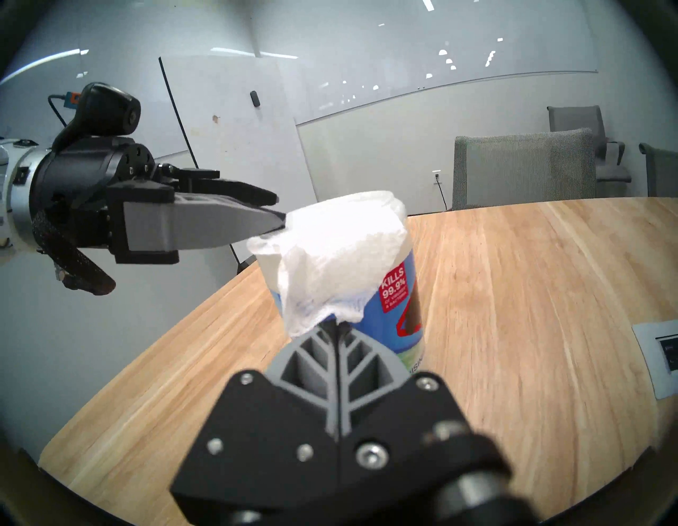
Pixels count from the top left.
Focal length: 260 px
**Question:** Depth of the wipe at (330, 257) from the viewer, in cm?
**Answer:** 11.8 centimetres

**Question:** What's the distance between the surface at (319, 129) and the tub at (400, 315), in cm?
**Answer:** 267.8 centimetres

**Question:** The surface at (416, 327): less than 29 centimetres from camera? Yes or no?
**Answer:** Yes

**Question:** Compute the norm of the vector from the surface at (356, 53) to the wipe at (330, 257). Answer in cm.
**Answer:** 259.1 centimetres

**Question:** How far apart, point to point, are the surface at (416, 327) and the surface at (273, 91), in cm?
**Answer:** 254.5 centimetres

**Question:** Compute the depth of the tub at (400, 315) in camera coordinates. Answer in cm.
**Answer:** 16.1 centimetres

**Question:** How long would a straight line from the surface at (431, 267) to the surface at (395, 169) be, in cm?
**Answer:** 212.4 centimetres

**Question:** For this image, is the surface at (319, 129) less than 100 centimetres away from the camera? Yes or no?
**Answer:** No

